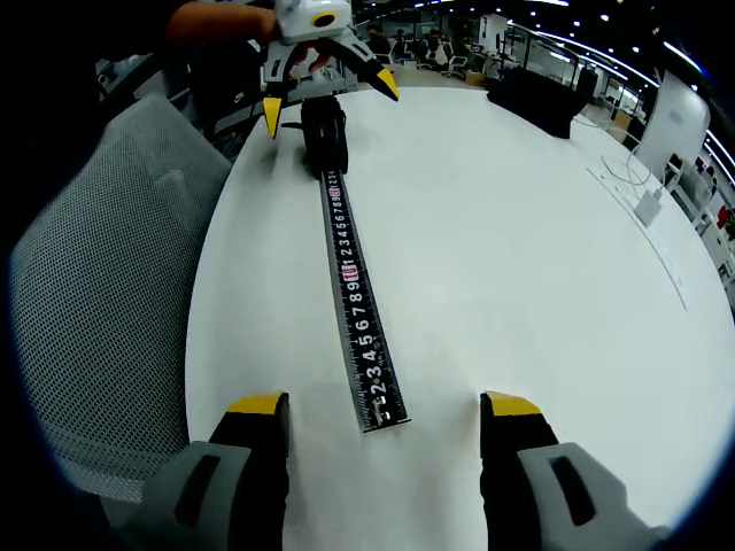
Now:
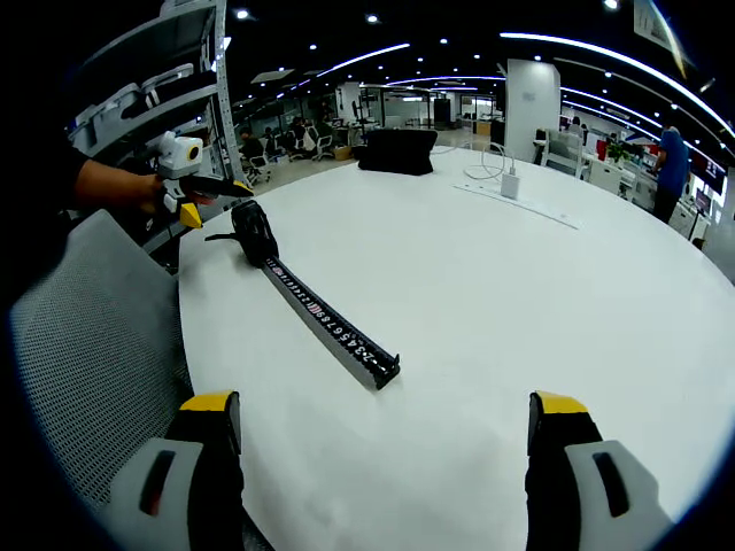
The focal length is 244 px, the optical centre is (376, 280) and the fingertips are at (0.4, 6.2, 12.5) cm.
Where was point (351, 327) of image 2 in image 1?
[380, 330]
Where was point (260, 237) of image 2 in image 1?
[327, 142]
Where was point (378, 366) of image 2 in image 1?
[381, 410]
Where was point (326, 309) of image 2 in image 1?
[364, 281]
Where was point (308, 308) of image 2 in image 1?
[342, 268]
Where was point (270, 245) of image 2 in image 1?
[339, 153]
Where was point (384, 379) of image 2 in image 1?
[381, 425]
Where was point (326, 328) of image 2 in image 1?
[348, 315]
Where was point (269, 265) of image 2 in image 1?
[328, 181]
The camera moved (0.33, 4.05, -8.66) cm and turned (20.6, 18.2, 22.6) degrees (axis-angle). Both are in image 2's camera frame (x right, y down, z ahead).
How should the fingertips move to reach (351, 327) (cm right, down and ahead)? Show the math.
In image 1: (380, 330)
Lens distortion: small
Corrected for the turn = (380, 330) rotated by (-20.6, -18.2, -22.6) degrees = (339, 446)
Disparity in y = 446 - 327 = 119 px
Pixels from centre = 446 - 280 = 166 px
Depth = (focal length * move down - pixels from centre * move ahead) / disparity = (244 * 4.05 - 166 * (-8.66)) / 119 = (988.2 - (-1437.56)) / 119 = 2425.76 / 119 = 20.4 cm
Right of the camera = (x - centre x) * depth / focal length = (351 - 376) * 20.4 / 244 = -2.1 cm
Down from the camera = (y - centre y) * depth / focal length = (327 - 280) * 20.4 / 244 = 3.9 cm
From the fingertips = (right, down, depth) - fingertips = (-2.1, 3.9, 20.4) - (0.4, 6.2, 12.5) = (-2.5, -2.3, 7.9) cm
Would closing now pinch that exact spot? no
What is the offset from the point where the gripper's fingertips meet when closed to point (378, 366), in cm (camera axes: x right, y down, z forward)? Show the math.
In image 1: (381, 410)
Lens distortion: small
Corrected for the turn = (381, 410) rotated by (-20.6, -18.2, -22.6) degrees = (381, 557)
Disparity in y = 557 - 366 = 191 px
Pixels from centre = 557 - 280 = 277 px
Depth = (focal length * move down - pixels from centre * move ahead) / disparity = (244 * 4.05 - 277 * (-8.66)) / 191 = (988.2 - (-2398.82)) / 191 = 3387.02 / 191 = 17.7 cm
Right of the camera: about 0.2 cm
Down from the camera: about 6.5 cm
From the fingertips = (right, down, depth) - fingertips = (0.2, 6.5, 17.7) - (0.4, 6.2, 12.5) = (-0.2, 0.3, 5.2) cm
Would closing now pinch that exact spot? no
